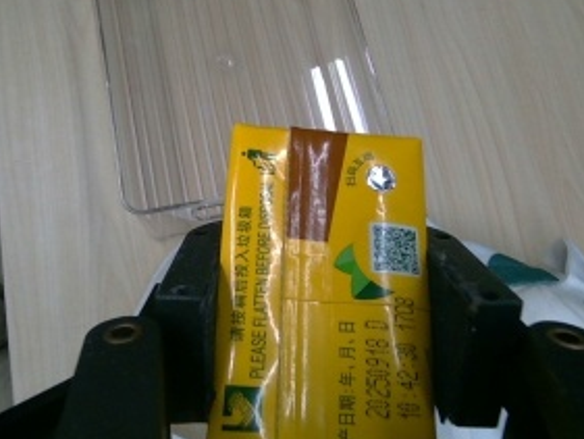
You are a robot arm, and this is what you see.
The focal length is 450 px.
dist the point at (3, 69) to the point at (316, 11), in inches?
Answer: 9.6 in
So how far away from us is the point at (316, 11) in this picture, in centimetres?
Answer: 37.3 cm
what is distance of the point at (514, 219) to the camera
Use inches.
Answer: 13.9 in
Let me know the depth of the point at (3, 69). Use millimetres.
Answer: 317 mm
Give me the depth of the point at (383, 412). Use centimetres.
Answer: 7.5 cm
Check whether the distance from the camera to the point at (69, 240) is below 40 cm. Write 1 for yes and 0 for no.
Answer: 1
